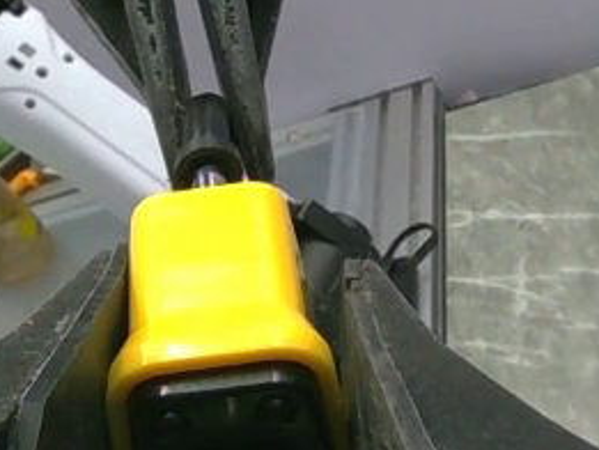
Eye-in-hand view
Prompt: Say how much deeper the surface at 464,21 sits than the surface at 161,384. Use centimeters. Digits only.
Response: 66.5

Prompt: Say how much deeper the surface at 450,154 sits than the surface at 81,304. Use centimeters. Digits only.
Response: 65.3

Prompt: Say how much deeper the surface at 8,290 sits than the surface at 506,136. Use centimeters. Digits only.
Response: 16.4

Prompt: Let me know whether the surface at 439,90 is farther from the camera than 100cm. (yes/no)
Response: no

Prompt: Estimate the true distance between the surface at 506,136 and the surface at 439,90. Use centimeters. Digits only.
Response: 9.8

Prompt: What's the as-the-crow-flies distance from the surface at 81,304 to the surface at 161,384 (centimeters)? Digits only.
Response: 1.3

